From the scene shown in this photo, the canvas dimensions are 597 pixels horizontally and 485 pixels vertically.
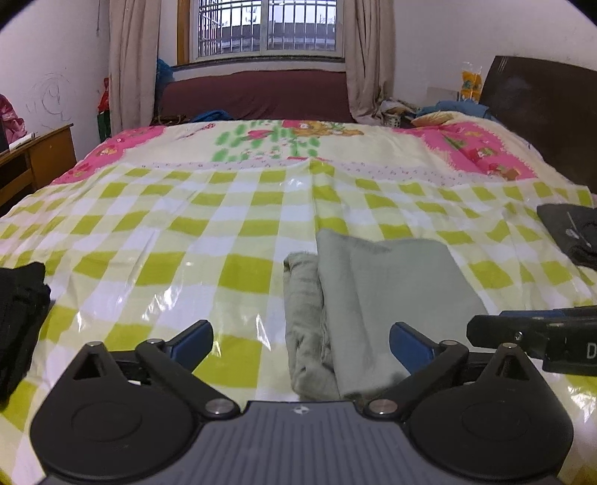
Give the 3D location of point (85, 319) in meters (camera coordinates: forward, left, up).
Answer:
(0.231, 0.236, -0.065)

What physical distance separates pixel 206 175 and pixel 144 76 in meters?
1.996

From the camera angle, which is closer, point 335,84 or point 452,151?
point 452,151

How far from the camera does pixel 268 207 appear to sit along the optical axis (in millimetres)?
454

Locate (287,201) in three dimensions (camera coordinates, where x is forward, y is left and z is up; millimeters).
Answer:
(469, 24, 99)

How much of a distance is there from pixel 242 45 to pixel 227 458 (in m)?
2.699

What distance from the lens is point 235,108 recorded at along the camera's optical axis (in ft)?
6.221

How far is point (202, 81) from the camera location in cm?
180.8

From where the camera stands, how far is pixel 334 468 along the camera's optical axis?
0.136ft

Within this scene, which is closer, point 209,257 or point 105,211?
point 209,257

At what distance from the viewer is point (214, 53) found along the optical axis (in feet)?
6.228

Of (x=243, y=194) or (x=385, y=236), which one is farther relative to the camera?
(x=243, y=194)

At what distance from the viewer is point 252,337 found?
0.767 ft

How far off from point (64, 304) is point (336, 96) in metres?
2.166

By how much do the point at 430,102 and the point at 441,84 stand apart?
0.735 feet

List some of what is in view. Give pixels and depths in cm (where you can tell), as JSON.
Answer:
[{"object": "green-checked plastic sheet", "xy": [186, 238], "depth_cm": 35.3}, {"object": "black garment", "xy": [18, 317]}]

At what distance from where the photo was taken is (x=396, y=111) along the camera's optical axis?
183.7 centimetres

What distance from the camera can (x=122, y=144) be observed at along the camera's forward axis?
0.901 metres
